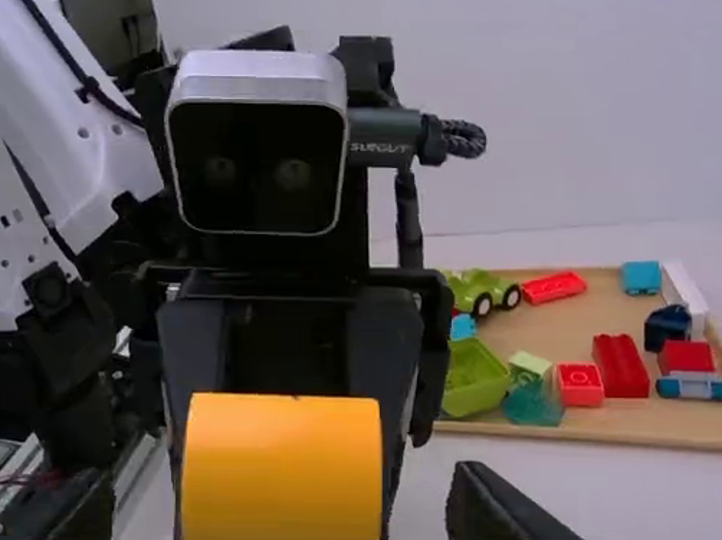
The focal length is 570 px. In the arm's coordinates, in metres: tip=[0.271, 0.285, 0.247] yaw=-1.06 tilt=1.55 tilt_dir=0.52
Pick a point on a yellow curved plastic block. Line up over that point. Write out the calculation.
Yellow curved plastic block: pixel (282, 477)
Where the gripper would land: (285, 496)
Gap right in the picture ≈ 0.001 m
Gap up in the picture ≈ -0.004 m
Picture right, in the arm's axes = (cos(yaw), sin(yaw)) = (cos(-1.06), sin(-1.06)) = (0.489, -0.872)
Picture up, in the arm's axes = (-sin(yaw), cos(yaw)) = (0.872, 0.489)
Move = gap right × picture right + gap up × picture up = 0.001 × (0.489, -0.872) + (-0.004) × (0.872, 0.489) = (-0.003, -0.003) m
Goal = tip + move = (0.271, 0.285) + (-0.003, -0.003) = (0.268, 0.282) m
Length of the move = √((-0.003)² + (-0.003)²) = 0.004 m
Lined up already (within 0.02 m)? 0.004 < 0.02, so yes
